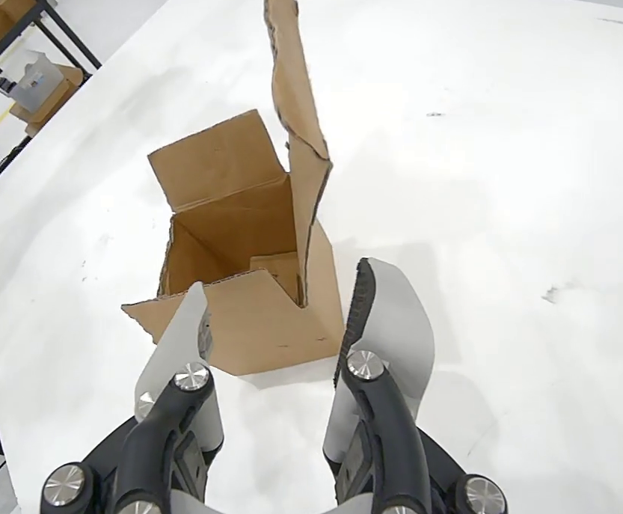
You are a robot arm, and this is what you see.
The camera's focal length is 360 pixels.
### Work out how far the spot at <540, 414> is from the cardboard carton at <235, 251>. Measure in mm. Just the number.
202

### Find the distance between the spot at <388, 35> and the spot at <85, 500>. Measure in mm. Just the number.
401

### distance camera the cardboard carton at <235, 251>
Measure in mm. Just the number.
249

